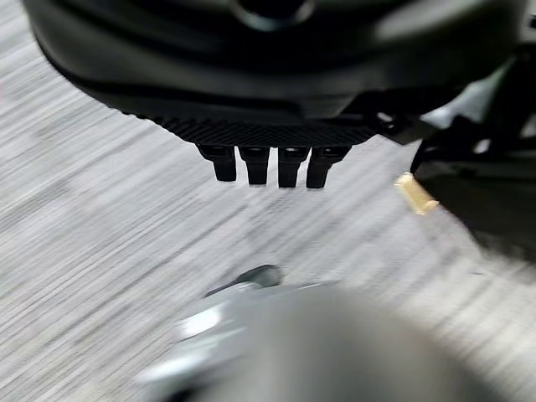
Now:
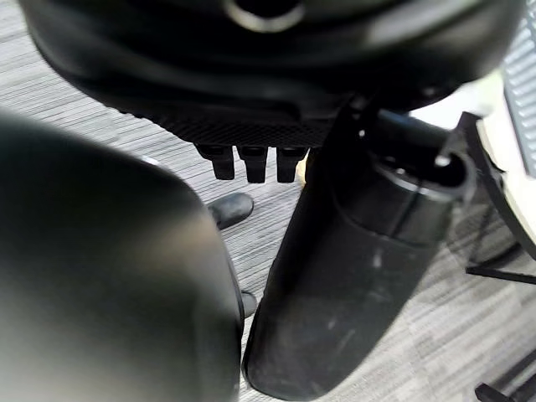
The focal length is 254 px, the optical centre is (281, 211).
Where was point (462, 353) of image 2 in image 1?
out of view
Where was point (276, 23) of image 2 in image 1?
moved
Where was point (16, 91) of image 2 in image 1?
[129, 177]
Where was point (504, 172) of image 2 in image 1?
out of view
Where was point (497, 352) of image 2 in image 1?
out of view
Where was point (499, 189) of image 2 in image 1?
out of view
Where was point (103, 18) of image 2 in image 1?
on the gripper
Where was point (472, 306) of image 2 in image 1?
out of view
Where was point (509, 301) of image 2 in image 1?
out of view
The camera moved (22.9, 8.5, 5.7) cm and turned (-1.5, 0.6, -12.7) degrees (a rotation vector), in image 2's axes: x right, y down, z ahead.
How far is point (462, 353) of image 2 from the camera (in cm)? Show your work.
Match in image 1: out of view, so can't triangulate
Estimated depth ≈ 69.9 cm
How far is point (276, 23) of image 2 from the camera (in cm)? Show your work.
Match in image 1: it moved, so can't triangulate
Estimated depth ≈ 4.0 cm
